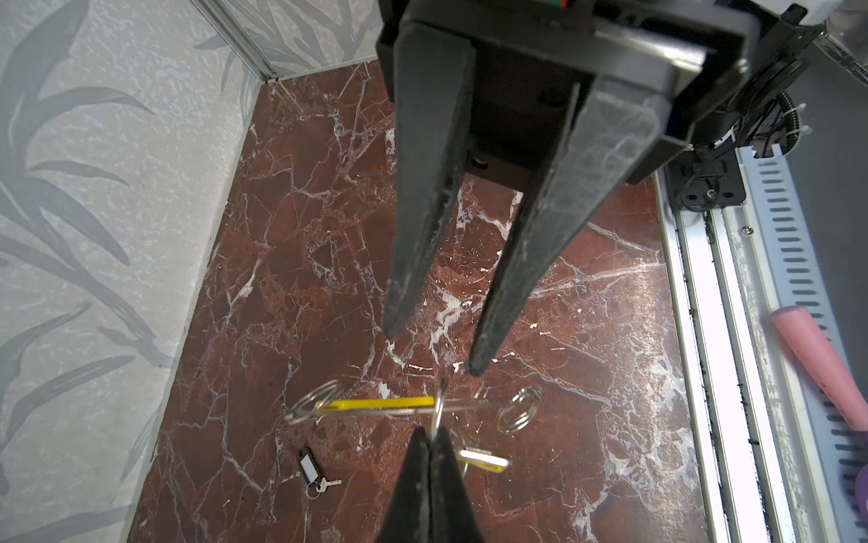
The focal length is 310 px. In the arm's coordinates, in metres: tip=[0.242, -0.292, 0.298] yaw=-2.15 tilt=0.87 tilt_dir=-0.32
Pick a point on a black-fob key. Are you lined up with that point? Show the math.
Black-fob key: pixel (312, 465)
Spot straight below the gripper: (501, 410)
Offset right in the image ≈ -0.243 m
Offset up in the image ≈ -0.061 m
Image right, in the arm's axes = (cos(yaw), sin(yaw)) = (cos(-2.15), sin(-2.15)) = (-0.547, -0.837)
Image up, in the arm's axes = (-sin(yaw), cos(yaw)) = (0.837, -0.547)
Move = offset right × image right + offset up × image up = -0.243 × (-0.547, -0.837) + (-0.061) × (0.837, -0.547) = (0.082, 0.237) m
New position = tip + move = (0.242, -0.292) + (0.082, 0.237) = (0.324, -0.055) m
Length of the move = √(0.082² + 0.237²) = 0.251 m
Lined up (within 0.02 m)? 0.251 ≥ 0.02, so no
